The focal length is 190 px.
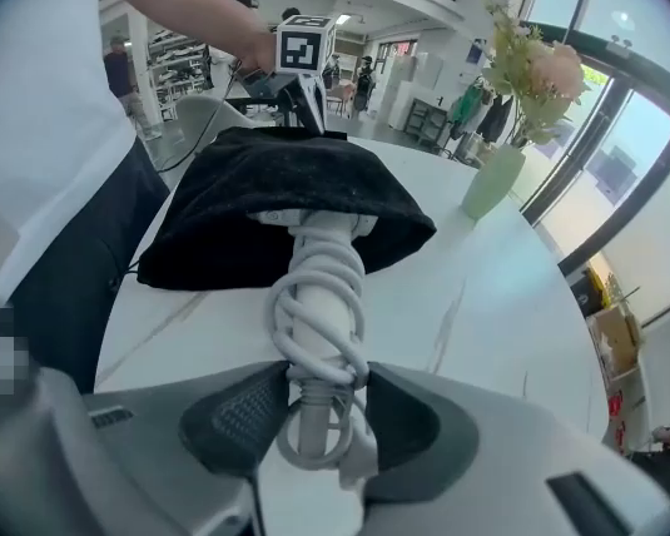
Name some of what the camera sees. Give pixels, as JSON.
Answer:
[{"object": "hair dryer", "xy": [322, 287]}]

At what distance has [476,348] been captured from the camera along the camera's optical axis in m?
0.144

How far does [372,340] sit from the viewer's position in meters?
0.137

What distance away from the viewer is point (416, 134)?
3.132 meters

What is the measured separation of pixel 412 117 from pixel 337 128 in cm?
162.3

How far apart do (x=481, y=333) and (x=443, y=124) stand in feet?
12.629

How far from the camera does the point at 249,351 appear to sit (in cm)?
11.6

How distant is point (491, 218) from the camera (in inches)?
11.46

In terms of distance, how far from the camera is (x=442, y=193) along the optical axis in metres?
0.296

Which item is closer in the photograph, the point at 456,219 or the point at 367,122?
the point at 456,219

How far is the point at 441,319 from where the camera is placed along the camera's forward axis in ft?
0.511

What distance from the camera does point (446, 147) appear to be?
8.947 ft

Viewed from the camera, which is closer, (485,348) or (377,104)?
(485,348)

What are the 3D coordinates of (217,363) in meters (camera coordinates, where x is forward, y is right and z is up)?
(0.107, -0.079, -0.065)

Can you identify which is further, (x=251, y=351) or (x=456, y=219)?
(x=456, y=219)

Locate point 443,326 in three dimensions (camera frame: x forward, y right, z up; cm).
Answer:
(15.2, 9.8, -5.2)

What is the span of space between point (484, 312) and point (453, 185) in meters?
0.280

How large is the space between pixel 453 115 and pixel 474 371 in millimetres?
3549
